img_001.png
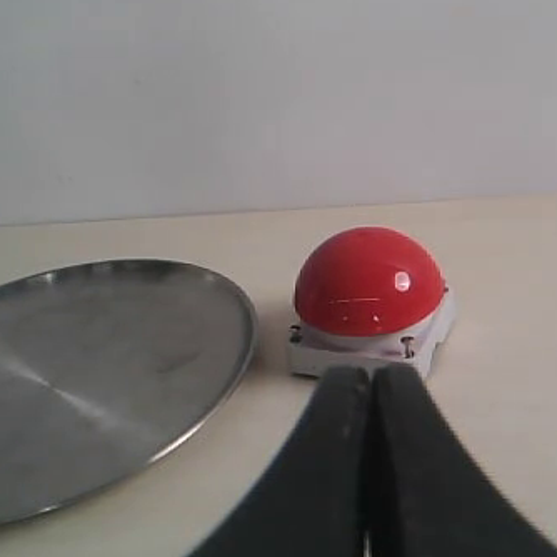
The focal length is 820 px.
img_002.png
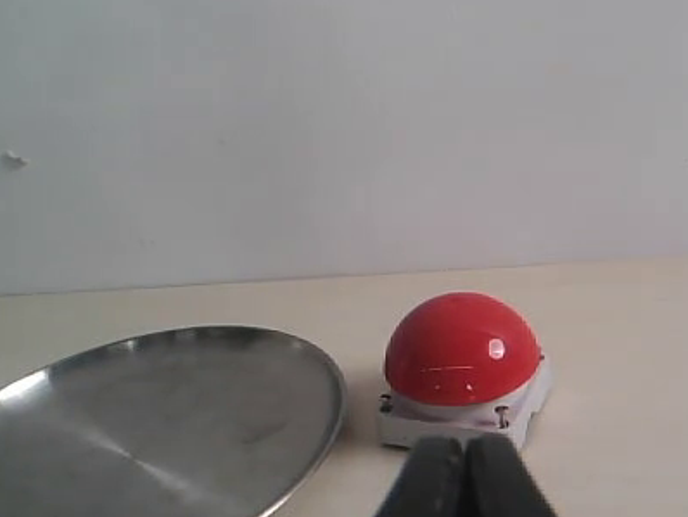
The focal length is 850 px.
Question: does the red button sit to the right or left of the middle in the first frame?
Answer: Right.

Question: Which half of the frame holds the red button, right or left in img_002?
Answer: Right.

